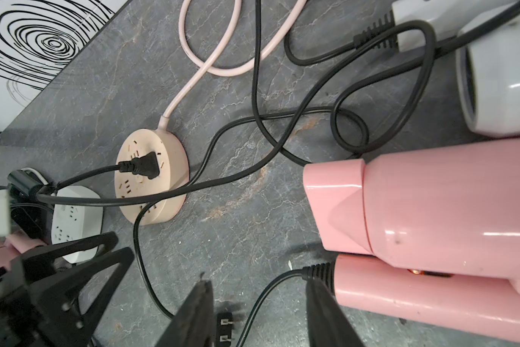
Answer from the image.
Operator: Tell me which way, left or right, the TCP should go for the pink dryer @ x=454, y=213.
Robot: right
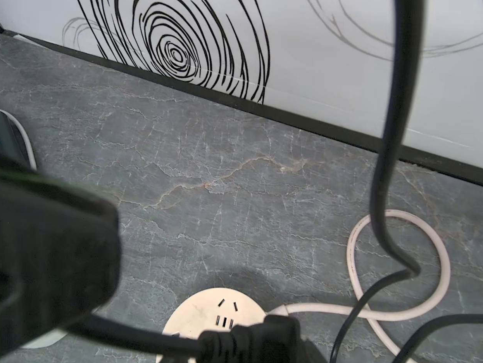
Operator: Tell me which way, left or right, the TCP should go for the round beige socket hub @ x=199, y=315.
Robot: left
